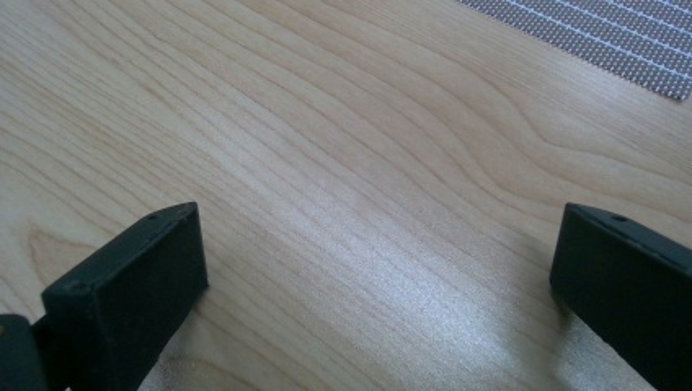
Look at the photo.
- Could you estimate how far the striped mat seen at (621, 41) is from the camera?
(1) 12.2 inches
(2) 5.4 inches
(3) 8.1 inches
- 2
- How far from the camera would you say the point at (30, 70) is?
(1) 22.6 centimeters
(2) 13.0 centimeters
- 2
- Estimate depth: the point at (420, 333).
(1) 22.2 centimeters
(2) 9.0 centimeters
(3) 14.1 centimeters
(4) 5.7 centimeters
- 2
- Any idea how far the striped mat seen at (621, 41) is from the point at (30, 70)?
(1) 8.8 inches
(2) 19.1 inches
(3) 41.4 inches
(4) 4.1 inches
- 1
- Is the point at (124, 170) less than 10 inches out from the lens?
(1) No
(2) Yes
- 2
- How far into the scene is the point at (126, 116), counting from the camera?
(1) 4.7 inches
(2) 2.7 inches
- 1
